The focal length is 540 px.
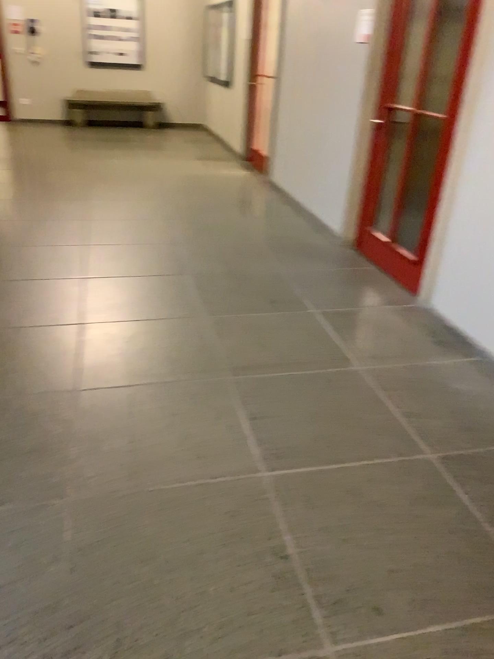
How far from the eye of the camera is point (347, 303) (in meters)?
3.48

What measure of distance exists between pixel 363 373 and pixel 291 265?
151cm

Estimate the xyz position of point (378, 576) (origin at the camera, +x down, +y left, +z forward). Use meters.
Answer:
(0.78, -0.40, 1.66)

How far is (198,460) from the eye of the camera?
209 cm

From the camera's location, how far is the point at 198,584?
1601mm

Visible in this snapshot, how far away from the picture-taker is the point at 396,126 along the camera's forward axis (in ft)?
13.0

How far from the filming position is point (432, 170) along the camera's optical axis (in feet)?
11.1

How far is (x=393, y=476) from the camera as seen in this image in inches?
81.2

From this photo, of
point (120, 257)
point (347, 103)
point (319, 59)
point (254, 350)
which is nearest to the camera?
point (254, 350)

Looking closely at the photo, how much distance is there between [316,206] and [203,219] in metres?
1.04

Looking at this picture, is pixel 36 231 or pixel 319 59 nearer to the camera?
pixel 36 231

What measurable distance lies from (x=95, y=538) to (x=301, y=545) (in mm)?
656

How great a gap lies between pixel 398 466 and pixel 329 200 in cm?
304

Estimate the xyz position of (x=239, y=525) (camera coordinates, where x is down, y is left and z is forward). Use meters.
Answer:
(0.67, 0.02, 1.81)

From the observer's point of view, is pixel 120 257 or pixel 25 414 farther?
pixel 120 257

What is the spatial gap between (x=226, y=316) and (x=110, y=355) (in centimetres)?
77

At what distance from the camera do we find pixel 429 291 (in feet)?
10.9

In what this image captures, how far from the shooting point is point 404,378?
2.71 metres

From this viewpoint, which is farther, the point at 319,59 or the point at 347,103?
the point at 319,59

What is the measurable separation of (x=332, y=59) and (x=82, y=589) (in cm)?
430

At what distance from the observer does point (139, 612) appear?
4.96 feet

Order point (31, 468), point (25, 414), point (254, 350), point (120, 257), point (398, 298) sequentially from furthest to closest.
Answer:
point (120, 257) > point (398, 298) > point (254, 350) > point (25, 414) > point (31, 468)

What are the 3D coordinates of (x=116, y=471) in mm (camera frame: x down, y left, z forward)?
(548, 479, 2006)
